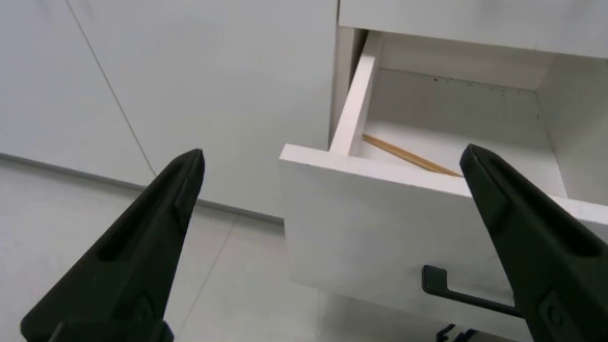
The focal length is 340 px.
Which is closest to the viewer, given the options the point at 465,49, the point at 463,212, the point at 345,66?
the point at 463,212

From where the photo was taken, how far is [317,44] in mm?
424

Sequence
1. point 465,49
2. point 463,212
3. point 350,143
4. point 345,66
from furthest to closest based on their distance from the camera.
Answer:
point 465,49, point 345,66, point 350,143, point 463,212

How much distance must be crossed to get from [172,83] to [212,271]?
433 millimetres

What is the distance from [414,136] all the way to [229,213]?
1.709 feet

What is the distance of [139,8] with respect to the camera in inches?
17.98

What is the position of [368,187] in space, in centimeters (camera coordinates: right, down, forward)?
(4.3, 1.2, 22.8)

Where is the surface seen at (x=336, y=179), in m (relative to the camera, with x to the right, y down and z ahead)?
(0.022, 0.006, 0.231)

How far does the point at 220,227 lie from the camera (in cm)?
83.5

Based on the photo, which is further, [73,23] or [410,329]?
[410,329]

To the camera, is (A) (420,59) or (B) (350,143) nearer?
(B) (350,143)

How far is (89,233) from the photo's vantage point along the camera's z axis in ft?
2.764

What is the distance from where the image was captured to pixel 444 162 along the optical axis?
0.487m

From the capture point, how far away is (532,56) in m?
0.553

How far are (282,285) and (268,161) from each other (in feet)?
1.007

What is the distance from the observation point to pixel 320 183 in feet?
0.787

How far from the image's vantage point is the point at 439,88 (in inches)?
23.42

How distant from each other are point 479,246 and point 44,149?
0.920 metres

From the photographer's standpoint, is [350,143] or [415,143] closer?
[350,143]

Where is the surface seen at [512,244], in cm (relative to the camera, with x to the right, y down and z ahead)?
(6.3, 2.2, 10.1)

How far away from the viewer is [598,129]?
0.414m

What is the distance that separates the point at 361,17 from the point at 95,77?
1.487 ft

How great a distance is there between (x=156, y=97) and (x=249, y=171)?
0.200 metres
